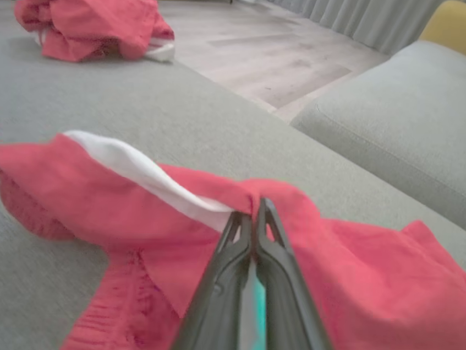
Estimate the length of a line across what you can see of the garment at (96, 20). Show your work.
Actual span: about 18.7 cm
Endpoints: (17, 20), (164, 20)
Apparent span = 164 - 17 = 147 px
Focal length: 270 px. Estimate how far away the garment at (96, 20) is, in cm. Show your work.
Distance = focal length * actual span / apparent span = 270 * 18.7 / 147 = 34.3 cm
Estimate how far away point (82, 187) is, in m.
0.119
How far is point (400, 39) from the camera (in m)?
2.996
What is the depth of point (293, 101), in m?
1.383
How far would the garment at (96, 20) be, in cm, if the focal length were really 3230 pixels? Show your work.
Distance = focal length * actual span / apparent span = 3230 * 18.7 / 147 = 410.9 cm
